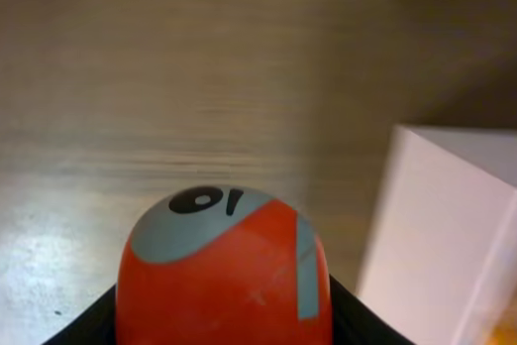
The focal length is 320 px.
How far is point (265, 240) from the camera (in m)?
0.07
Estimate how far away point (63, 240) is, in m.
0.26
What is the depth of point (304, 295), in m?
0.07
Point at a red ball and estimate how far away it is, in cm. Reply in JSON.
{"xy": [223, 284], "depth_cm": 6.3}
